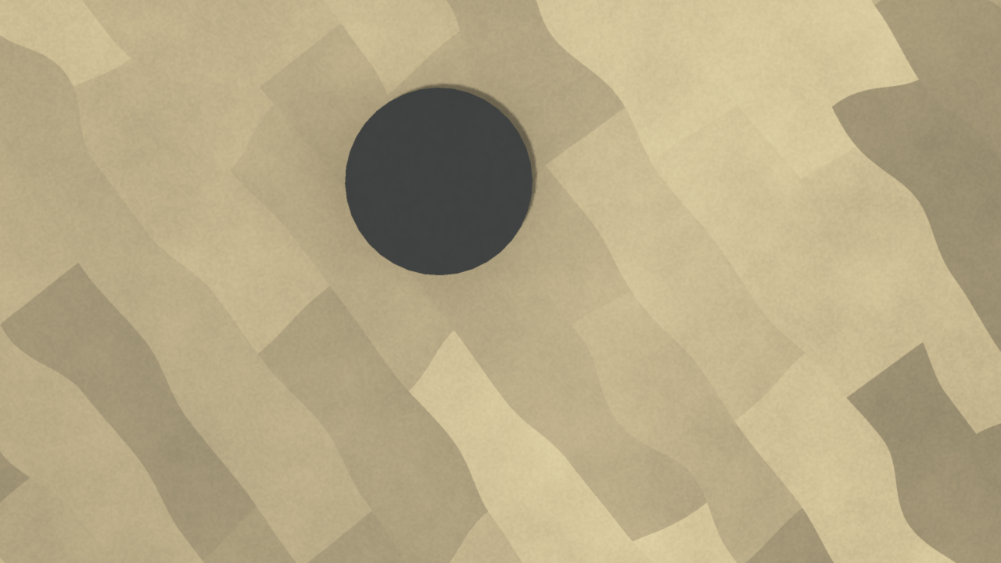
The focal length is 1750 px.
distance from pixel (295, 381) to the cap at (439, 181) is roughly 2.3 inches
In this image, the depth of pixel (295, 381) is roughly 15.1 inches.
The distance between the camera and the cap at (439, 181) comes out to 14.2 inches.
